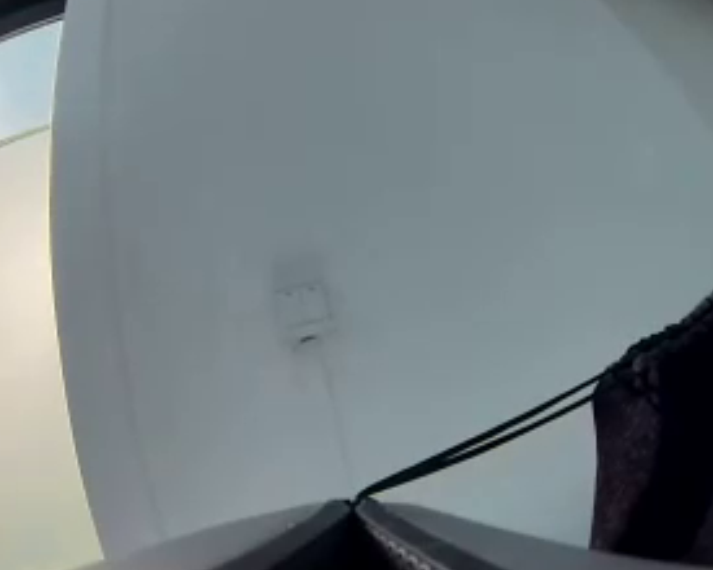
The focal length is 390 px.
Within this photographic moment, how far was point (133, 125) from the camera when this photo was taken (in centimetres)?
59.9

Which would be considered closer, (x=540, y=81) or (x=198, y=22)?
(x=198, y=22)

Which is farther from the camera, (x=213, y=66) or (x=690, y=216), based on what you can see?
(x=690, y=216)

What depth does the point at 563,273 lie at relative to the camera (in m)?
0.66

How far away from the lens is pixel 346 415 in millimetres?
553

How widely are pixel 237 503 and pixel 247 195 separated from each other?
0.47 m

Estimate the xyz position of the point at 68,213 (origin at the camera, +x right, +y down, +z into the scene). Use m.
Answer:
(-0.460, -0.120, 0.539)

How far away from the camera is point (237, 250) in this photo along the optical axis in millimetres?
583

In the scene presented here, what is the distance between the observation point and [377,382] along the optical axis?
57.0 centimetres

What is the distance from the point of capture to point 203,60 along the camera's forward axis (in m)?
0.65

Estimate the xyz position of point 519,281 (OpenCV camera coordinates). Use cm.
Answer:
(27.8, -0.8, 64.0)

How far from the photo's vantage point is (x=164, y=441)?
50.1cm

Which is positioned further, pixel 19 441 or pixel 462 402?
pixel 19 441

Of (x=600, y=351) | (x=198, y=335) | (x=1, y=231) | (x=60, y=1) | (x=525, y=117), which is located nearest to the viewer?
(x=198, y=335)

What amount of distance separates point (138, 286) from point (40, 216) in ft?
2.14

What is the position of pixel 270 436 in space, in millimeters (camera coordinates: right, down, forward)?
(-123, 218, 529)

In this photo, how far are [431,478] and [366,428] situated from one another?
12.8 centimetres

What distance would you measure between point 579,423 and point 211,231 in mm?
688

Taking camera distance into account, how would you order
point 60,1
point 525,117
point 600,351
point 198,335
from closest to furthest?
1. point 198,335
2. point 600,351
3. point 525,117
4. point 60,1

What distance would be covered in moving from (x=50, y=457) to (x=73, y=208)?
654 mm

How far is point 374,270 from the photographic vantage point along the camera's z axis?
608 mm

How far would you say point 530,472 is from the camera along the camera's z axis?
1.860 feet

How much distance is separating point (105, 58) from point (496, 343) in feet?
2.91
